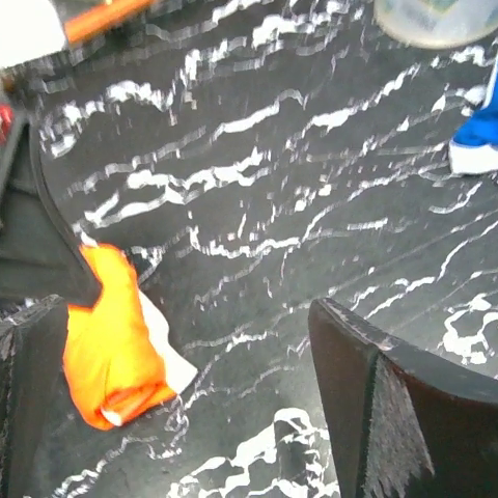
Suppose the orange strip at (101, 23) was the goal and the gripper had been traveling to the right as the camera sees it. Has it stopped short or overshot?
A) overshot
B) stopped short
Answer: A) overshot
Would the test x < width / 2 evaluate to true for the orange strip at (101, 23)?
A) yes
B) no
Answer: A) yes
